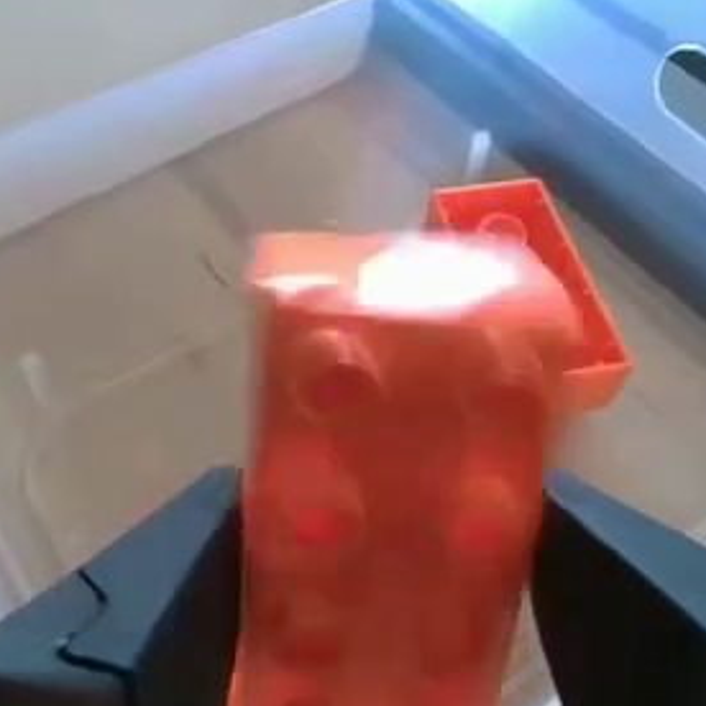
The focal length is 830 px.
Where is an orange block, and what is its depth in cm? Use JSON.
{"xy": [390, 510], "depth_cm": 8.8}
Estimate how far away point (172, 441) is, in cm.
21.5
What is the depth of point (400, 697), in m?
0.10
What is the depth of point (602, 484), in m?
0.21
